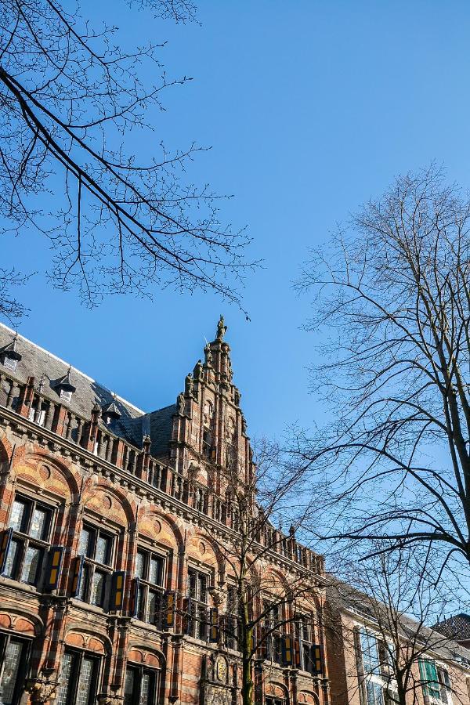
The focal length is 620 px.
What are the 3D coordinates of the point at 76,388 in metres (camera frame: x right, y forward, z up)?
(-6.12, 23.92, -1.37)

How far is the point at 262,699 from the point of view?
21859mm

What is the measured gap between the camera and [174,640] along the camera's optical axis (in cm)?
1892

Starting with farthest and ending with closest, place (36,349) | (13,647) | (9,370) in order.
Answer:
(36,349) → (9,370) → (13,647)

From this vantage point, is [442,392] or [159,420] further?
[159,420]

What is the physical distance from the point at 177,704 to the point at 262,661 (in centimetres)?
478

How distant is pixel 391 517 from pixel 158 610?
455 inches

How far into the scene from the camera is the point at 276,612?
25156 mm

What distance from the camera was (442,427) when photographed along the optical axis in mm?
9852

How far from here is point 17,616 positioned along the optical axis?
14.6 m

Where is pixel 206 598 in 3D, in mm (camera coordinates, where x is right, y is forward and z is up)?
(-971, 21078, -8343)

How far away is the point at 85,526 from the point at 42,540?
159 cm

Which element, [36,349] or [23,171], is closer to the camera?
[23,171]

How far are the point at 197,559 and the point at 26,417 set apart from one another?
27.6 feet

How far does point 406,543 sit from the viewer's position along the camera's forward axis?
9.17 metres

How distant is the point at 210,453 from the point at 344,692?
478 inches

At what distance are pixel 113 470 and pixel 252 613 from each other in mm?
9079

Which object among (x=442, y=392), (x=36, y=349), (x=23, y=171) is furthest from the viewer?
(x=36, y=349)

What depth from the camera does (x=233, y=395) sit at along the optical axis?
28641mm

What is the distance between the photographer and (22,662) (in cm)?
1453

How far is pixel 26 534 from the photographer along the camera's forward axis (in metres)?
15.8

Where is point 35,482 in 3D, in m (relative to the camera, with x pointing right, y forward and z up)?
(-5.24, 16.30, -3.43)

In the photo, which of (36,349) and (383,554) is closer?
(383,554)
